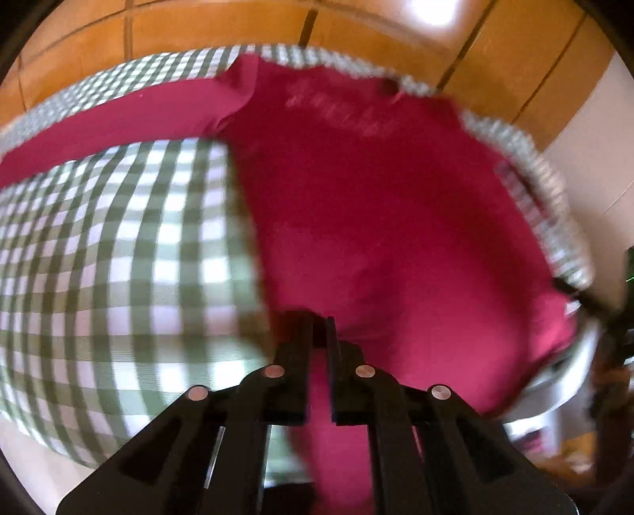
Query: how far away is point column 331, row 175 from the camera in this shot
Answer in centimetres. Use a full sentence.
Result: The camera sees point column 331, row 175 at a depth of 18.0 centimetres.
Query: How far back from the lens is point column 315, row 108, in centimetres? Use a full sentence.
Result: In this image, the depth of point column 315, row 108 is roughly 22.5 centimetres.
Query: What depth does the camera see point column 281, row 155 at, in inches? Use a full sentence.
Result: Point column 281, row 155 sits 7.1 inches from the camera.
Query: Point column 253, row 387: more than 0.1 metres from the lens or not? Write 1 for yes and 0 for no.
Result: 0
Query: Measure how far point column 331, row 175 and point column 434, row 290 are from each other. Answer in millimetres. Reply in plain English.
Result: Straight-line distance, point column 331, row 175 to point column 434, row 290: 114 millimetres.
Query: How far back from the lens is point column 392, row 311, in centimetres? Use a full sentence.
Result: Looking through the camera, point column 392, row 311 is about 13.7 centimetres away.
